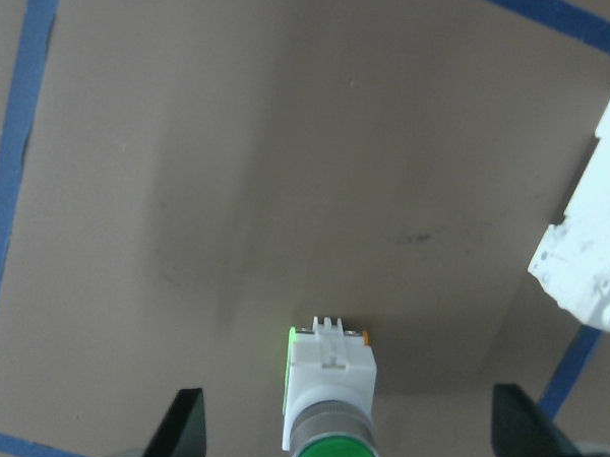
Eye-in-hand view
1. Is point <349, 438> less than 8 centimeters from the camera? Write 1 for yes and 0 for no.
0
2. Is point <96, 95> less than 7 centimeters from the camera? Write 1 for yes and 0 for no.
0
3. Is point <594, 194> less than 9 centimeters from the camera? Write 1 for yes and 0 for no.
0
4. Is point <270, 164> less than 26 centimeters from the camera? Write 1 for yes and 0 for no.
1
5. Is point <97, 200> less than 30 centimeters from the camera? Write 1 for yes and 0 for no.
1
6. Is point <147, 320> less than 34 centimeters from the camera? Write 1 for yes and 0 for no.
1
